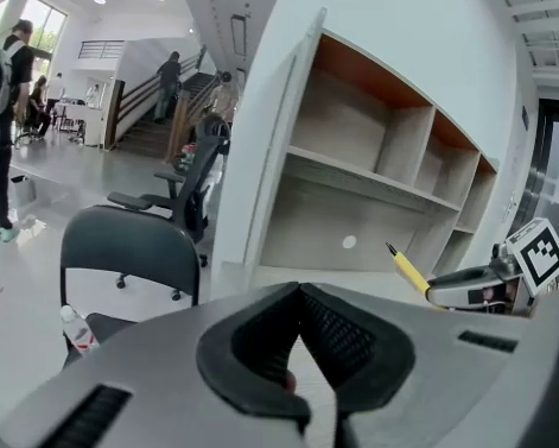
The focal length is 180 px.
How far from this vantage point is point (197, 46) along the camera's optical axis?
2834 mm

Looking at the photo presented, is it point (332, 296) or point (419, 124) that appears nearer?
point (332, 296)

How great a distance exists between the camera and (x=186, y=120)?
3.135m

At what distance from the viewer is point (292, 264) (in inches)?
21.88

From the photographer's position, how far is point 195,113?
3412mm

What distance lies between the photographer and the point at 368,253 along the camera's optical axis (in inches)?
23.54

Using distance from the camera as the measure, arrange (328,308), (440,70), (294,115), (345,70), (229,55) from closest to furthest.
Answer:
(328,308), (294,115), (345,70), (440,70), (229,55)

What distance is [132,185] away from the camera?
2121 mm

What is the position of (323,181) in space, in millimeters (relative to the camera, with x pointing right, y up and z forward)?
(111, 108, 435)

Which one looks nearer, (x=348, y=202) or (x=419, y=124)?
(x=419, y=124)

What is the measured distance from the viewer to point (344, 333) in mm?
71

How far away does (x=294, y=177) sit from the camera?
1.411ft

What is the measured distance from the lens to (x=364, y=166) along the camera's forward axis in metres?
0.451

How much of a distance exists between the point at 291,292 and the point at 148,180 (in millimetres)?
3122

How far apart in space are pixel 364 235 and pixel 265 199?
403mm

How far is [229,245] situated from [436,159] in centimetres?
74.9

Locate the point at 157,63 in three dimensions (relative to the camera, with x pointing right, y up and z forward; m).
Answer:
(-3.169, 3.761, 2.941)

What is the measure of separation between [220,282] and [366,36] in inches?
30.29

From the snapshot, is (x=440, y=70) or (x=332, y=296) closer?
(x=332, y=296)

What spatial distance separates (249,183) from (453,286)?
1.404 ft

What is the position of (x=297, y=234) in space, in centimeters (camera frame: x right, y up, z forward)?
(5.0, -3.1, 51.2)

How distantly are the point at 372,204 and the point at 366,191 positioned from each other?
0.218 ft

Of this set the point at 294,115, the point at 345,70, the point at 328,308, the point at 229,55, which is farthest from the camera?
the point at 229,55
